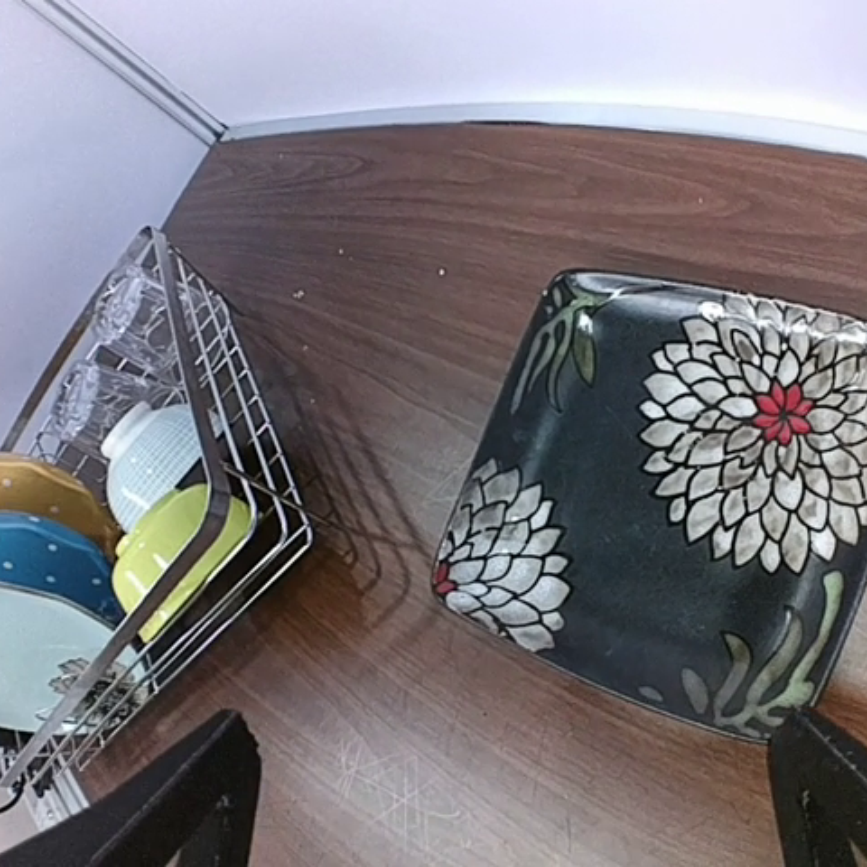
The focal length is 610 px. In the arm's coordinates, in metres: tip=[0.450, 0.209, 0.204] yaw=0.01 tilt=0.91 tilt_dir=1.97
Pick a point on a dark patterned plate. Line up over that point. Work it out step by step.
Dark patterned plate: pixel (667, 519)
Spot straight below the gripper: (691, 700)
Offset right in the image: about -0.007 m
Offset up in the image: about 0.083 m
Image right, in the arm's axes = (cos(yaw), sin(yaw)) = (cos(0.01), sin(0.01)) = (1.000, 0.010)
Image up, in the arm's axes = (-sin(yaw), cos(yaw)) = (-0.010, 1.000)
Move = offset right * image right + offset up * image up = -0.007 * (1.000, 0.010) + 0.083 * (-0.010, 1.000) = (-0.008, 0.083) m
Goal = tip + move = (0.450, 0.209) + (-0.008, 0.083) = (0.442, 0.292) m
Length of the move = sqrt((-0.008)^2 + 0.083^2) = 0.083 m
Already lined up (within 0.02 m)? 0.083 >= 0.02, so no
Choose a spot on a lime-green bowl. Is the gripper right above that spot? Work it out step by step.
Lime-green bowl: pixel (168, 524)
Spot straight below the gripper: (691, 700)
Offset right in the image: about -0.251 m
Offset up in the image: about 0.087 m
Image right, in the arm's axes = (cos(yaw), sin(yaw)) = (cos(0.01), sin(0.01)) = (1.000, 0.010)
Image up, in the arm's axes = (-sin(yaw), cos(yaw)) = (-0.010, 1.000)
Move = offset right * image right + offset up * image up = -0.251 * (1.000, 0.010) + 0.087 * (-0.010, 1.000) = (-0.252, 0.084) m
Goal = tip + move = (0.450, 0.209) + (-0.252, 0.084) = (0.198, 0.293) m
Length of the move = sqrt((-0.252)^2 + 0.084^2) = 0.266 m
Lined up (within 0.02 m)? 0.266 >= 0.02, so no
